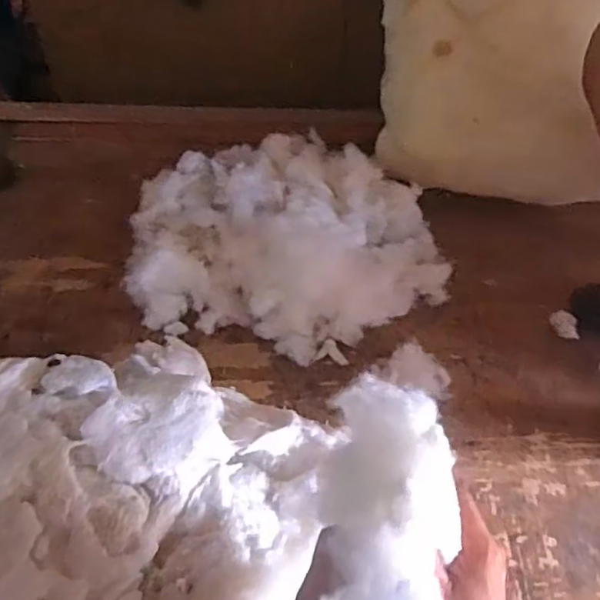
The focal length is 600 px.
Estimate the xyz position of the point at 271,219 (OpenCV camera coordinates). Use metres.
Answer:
(-0.043, -0.119, 0.882)

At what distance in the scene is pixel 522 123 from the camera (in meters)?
0.939

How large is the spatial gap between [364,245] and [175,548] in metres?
0.482

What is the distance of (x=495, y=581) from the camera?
39.5 cm

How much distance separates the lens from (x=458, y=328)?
930 millimetres

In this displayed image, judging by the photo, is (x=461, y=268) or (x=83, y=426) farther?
(x=461, y=268)

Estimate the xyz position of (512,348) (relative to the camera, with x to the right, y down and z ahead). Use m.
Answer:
(0.325, 0.073, 0.910)

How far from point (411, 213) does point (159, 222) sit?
41.0 centimetres

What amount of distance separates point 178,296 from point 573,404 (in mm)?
587

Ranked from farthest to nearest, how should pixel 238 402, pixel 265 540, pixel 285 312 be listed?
pixel 285 312
pixel 238 402
pixel 265 540

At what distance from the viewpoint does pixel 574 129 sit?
92.4cm

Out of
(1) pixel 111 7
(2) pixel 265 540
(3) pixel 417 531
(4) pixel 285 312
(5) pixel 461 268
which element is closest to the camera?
(3) pixel 417 531

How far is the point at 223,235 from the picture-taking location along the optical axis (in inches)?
36.88

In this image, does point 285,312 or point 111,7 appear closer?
point 285,312

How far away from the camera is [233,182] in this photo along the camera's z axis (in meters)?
0.976

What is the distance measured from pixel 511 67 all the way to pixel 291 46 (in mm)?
460

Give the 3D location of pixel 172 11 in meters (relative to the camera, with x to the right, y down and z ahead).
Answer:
(-0.244, -0.555, 1.144)

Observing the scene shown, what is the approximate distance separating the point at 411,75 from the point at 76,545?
827 millimetres

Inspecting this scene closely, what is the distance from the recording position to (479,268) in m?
1.009

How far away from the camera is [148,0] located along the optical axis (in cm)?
112.2

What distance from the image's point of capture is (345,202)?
96.4 cm

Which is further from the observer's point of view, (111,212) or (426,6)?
(111,212)

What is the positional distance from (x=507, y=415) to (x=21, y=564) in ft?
2.001
